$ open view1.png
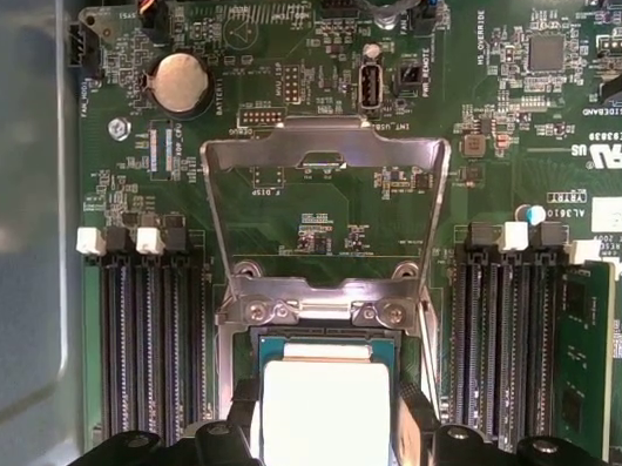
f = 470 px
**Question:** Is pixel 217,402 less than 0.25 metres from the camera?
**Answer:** Yes

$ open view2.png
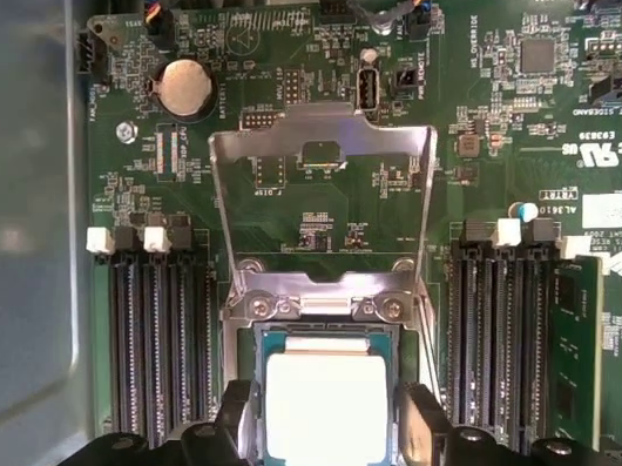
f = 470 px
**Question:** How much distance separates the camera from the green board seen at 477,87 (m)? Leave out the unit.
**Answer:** 0.164

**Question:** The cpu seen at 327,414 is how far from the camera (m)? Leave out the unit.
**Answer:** 0.158

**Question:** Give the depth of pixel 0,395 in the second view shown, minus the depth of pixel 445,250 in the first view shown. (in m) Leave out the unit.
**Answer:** -0.032

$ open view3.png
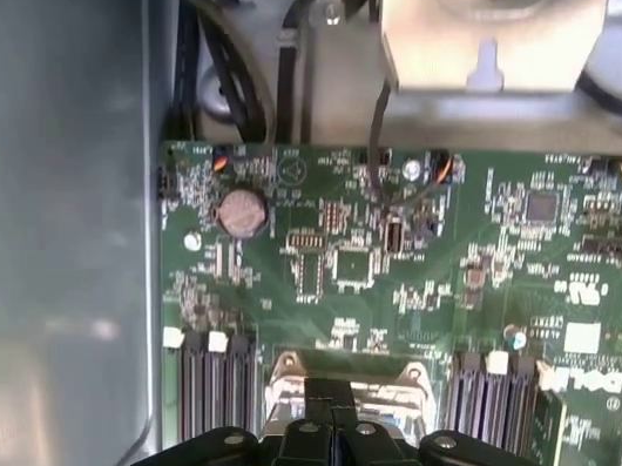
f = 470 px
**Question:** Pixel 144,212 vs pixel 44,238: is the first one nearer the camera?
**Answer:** No

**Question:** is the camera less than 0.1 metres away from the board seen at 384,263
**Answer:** No

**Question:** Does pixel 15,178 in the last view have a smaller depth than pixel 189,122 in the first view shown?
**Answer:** Yes

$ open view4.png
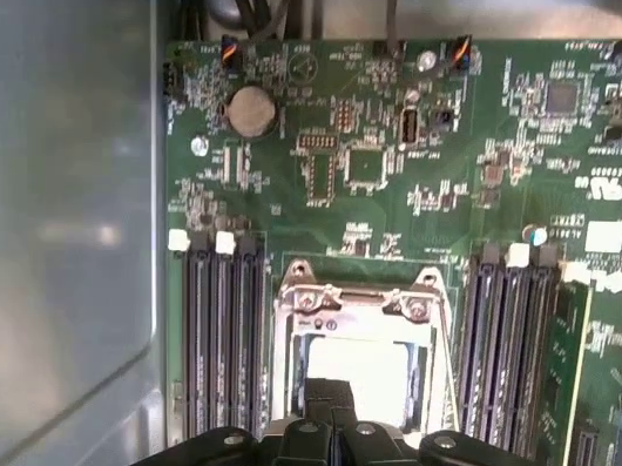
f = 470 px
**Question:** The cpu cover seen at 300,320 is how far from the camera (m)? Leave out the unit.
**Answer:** 0.197

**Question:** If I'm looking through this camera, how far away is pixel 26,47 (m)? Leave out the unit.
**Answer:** 0.122

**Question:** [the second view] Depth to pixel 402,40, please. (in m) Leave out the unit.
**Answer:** 0.165

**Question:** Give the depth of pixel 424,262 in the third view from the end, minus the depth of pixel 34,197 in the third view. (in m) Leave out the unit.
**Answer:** 0.033

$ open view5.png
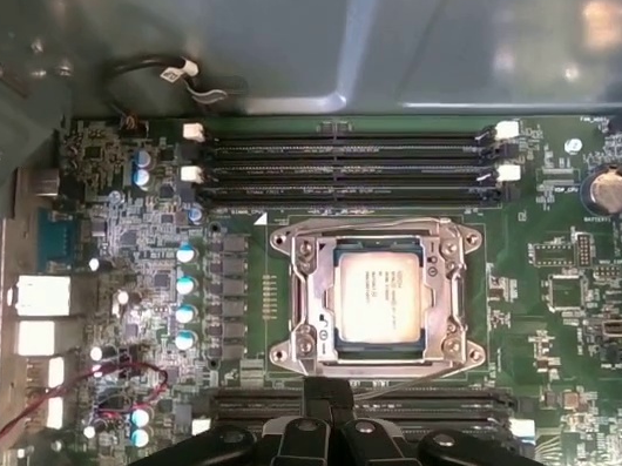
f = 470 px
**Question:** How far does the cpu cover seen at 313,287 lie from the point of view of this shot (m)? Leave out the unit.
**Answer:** 0.218

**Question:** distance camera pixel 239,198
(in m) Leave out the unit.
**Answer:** 0.225

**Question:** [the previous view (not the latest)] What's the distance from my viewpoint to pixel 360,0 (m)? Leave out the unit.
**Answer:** 0.201

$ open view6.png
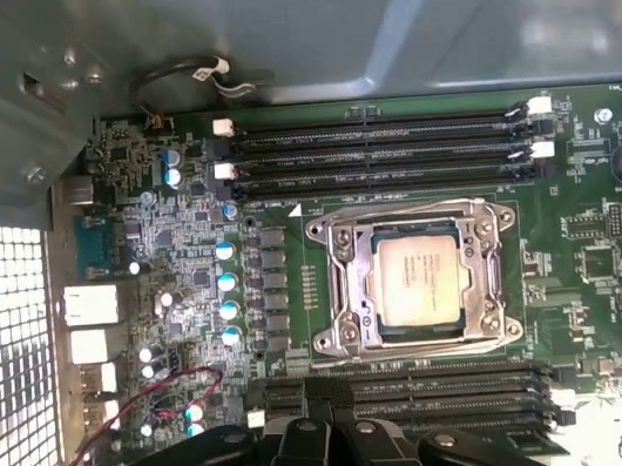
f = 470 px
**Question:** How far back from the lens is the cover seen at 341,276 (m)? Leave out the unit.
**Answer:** 0.224

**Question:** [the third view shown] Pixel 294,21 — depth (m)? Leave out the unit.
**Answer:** 0.199

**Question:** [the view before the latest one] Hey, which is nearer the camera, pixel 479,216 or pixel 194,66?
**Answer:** pixel 194,66

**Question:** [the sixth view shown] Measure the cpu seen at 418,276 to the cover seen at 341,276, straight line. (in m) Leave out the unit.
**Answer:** 0.037

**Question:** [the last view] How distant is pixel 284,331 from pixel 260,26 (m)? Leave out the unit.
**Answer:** 0.133

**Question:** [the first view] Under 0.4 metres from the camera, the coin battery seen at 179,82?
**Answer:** Yes

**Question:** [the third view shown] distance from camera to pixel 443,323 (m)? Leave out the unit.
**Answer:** 0.197

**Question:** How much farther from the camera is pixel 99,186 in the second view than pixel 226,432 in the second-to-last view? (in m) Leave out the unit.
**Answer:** 0.065

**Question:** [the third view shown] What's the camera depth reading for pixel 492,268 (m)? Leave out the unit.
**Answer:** 0.193

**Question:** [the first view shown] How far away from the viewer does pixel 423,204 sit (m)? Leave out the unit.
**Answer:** 0.159

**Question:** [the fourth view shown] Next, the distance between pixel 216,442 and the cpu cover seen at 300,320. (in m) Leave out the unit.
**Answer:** 0.094

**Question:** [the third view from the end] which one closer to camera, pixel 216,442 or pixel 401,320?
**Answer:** pixel 216,442

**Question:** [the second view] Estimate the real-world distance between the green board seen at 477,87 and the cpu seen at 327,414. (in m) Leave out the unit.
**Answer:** 0.124

